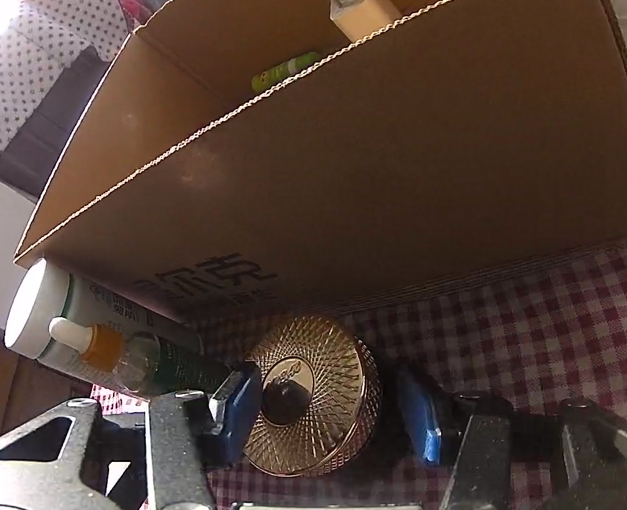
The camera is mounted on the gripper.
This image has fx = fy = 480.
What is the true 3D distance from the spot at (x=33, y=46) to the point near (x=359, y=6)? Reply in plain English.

Straight-line distance, the spot at (x=33, y=46) to the point near (x=359, y=6): 1.124 metres.

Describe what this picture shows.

A gripper is positioned around a shiny gold patterned object on a checked cloth, with two bottles to the left and an open cardboard box behind.

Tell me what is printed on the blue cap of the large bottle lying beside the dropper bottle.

The large bottle's cap is white, not blue, and no print is visible on it.

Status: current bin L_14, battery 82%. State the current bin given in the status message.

L_14

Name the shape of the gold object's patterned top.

Round

